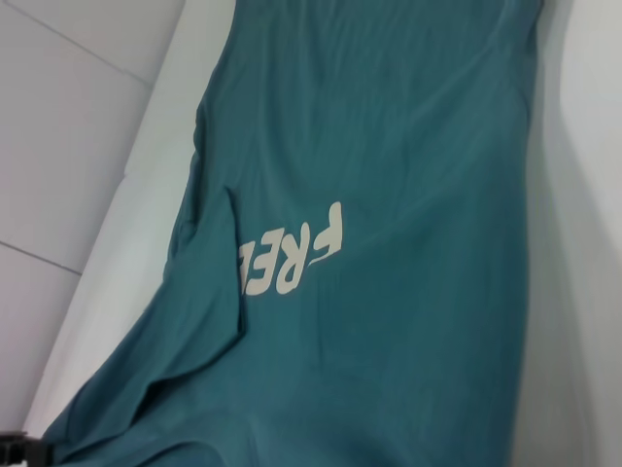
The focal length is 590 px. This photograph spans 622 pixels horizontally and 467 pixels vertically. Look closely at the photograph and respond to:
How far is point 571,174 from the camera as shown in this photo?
0.269 m

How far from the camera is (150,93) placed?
1.148 meters

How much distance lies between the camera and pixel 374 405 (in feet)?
0.944

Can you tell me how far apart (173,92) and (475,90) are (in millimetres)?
732

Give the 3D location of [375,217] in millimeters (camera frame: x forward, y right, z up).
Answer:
(351, 36, 11)

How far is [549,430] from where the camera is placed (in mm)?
231

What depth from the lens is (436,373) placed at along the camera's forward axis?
0.865 feet

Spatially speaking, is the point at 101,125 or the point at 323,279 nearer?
the point at 323,279

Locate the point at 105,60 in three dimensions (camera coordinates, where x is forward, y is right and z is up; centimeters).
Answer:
(109.9, -38.9, 32.4)

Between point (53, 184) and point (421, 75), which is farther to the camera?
point (53, 184)

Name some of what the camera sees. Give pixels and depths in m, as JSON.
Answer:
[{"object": "pale tiled floor", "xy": [67, 125], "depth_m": 1.034}]

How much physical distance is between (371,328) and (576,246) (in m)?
0.111

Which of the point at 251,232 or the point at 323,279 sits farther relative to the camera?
the point at 251,232

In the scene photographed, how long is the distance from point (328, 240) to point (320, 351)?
0.076 metres

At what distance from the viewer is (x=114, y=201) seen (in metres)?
1.000

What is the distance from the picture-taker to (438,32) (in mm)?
382

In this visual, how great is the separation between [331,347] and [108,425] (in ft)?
0.979

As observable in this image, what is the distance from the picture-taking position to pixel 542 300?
0.256 m
